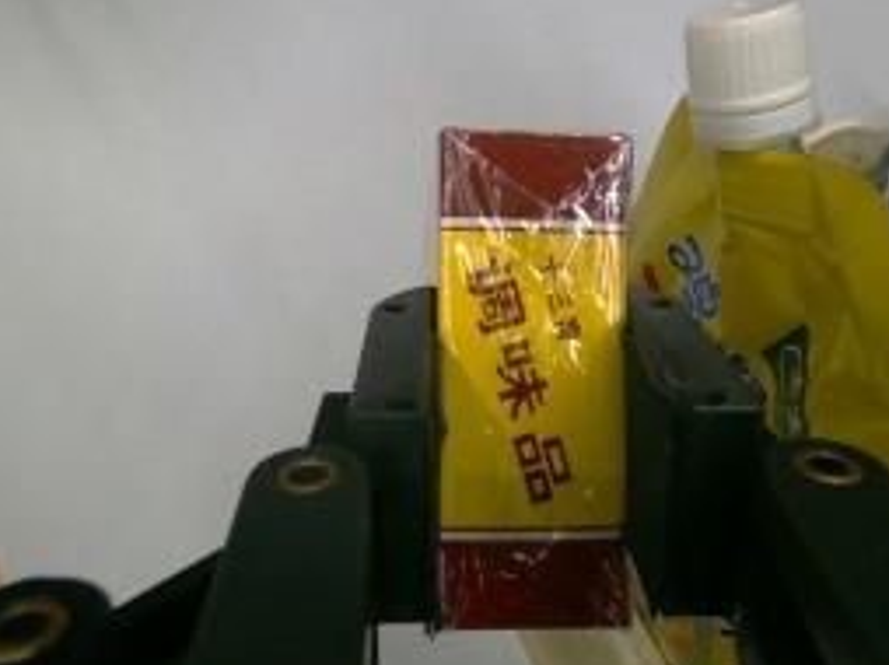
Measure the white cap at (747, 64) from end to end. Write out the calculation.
Real size ~ 2.2 cm
Edge pixels: (739, 5), (759, 144)
Size in pixels = sqrt((759 - 739)**2 + (144 - 5)**2) = 140 px
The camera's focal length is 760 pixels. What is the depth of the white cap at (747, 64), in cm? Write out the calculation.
Distance = focal length * real size / size in pixels = 760 * 2.2 / 140 = 11.9 cm
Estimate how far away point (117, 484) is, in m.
0.29
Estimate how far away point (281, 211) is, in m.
0.33
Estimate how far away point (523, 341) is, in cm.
9.4
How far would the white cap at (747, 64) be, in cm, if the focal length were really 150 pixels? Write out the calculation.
Distance = focal length * real size / size in pixels = 150 * 2.2 / 140 = 2.4 cm
